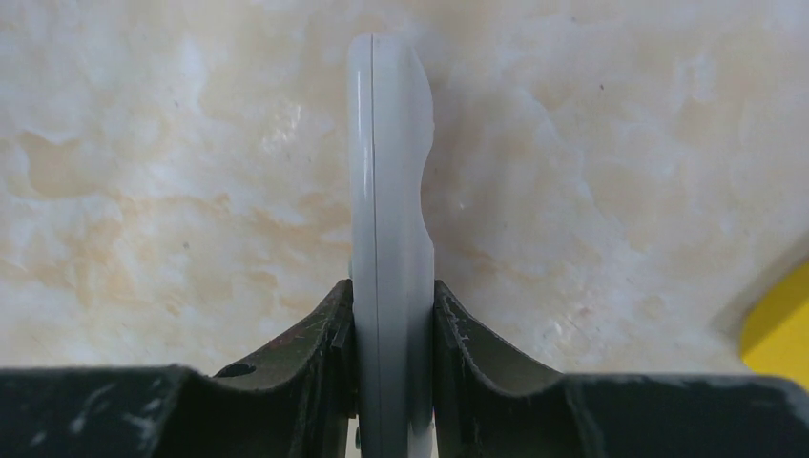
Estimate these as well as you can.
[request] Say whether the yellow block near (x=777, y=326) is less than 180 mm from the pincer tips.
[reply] yep
